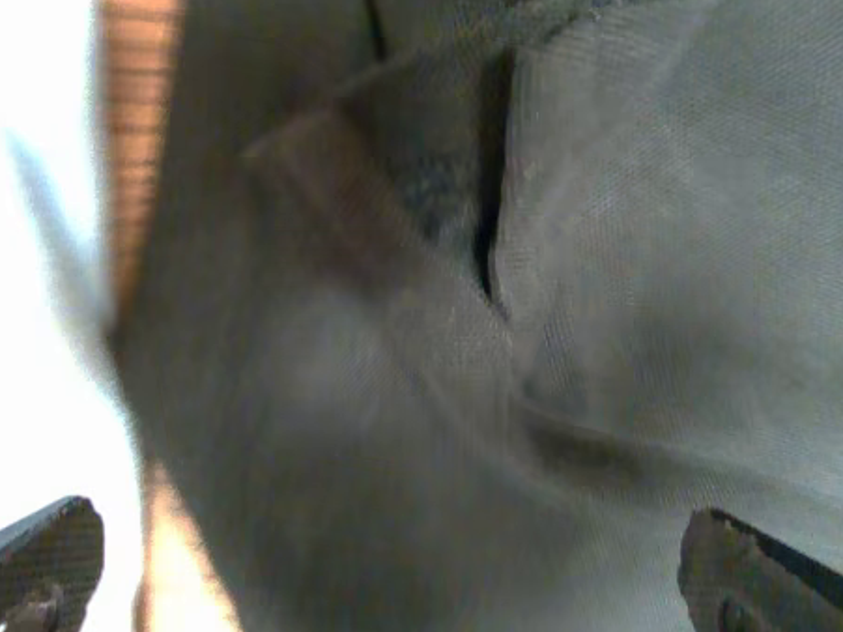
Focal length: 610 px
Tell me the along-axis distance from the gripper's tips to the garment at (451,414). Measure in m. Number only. 0.029
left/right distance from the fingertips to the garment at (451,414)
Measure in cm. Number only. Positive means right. 1.2
